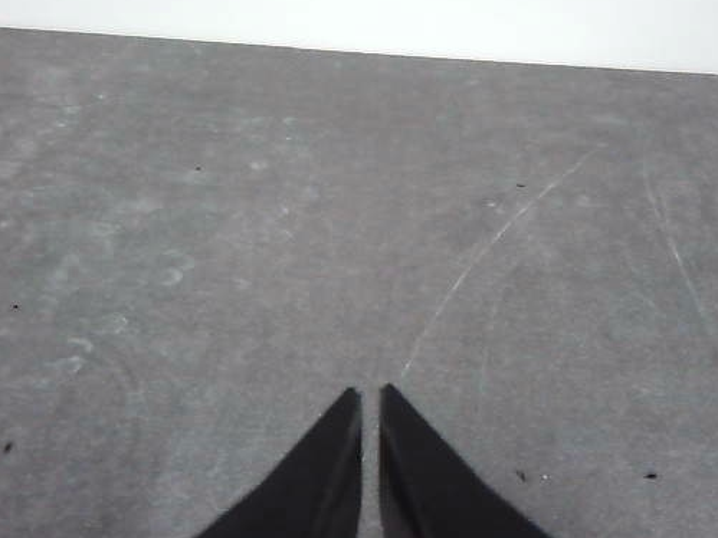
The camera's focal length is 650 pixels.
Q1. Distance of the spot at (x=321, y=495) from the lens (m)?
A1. about 0.084 metres

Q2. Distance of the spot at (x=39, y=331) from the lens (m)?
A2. about 0.302 metres

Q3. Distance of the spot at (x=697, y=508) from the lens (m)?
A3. about 0.252 metres

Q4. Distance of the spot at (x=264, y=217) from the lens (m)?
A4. about 0.400 metres

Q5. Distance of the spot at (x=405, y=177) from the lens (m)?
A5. about 0.459 metres

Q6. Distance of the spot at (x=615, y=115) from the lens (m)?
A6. about 0.593 metres

